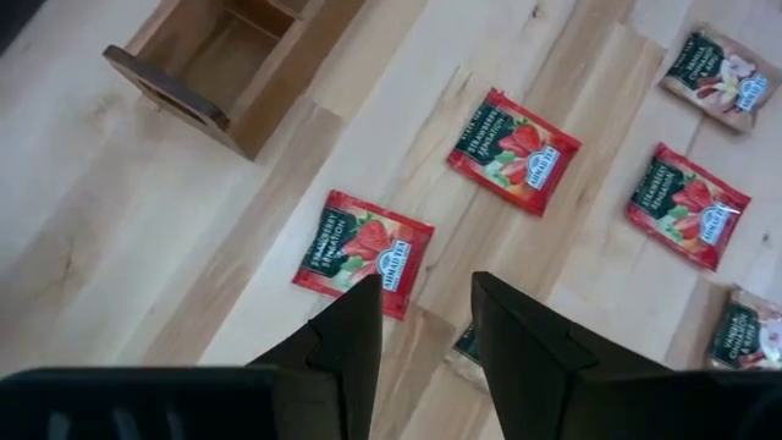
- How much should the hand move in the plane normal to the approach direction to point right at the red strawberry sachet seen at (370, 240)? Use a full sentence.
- In gripper coordinates, pointing the fingers straight at the red strawberry sachet seen at (370, 240) calls for a shift of 2.5 cm to the left and 4.2 cm down.
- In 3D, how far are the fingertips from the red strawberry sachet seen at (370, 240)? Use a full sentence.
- The gap from the gripper tips to the red strawberry sachet seen at (370, 240) is around 15.0 cm.
